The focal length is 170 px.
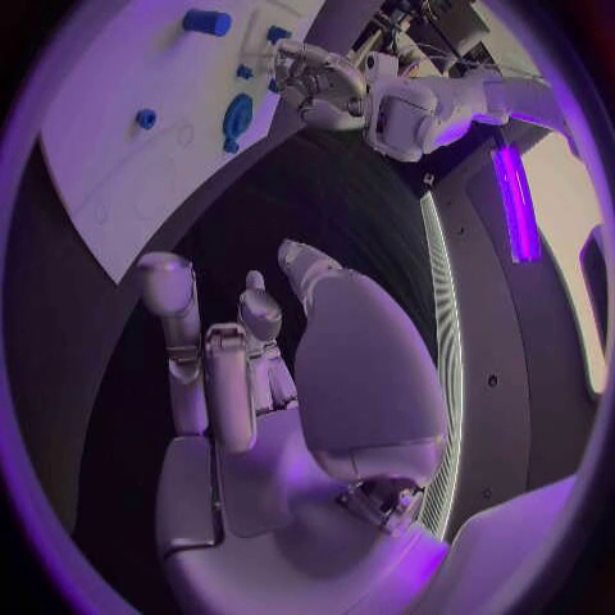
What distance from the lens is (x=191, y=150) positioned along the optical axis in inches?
6.35

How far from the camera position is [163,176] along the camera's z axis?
0.141 meters

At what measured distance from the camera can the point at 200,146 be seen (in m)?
0.172

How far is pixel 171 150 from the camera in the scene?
13.0cm

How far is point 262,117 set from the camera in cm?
25.9

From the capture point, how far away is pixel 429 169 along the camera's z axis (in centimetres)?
204.0

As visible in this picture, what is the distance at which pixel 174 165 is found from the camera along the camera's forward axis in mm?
150

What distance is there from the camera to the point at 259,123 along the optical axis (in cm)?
26.9
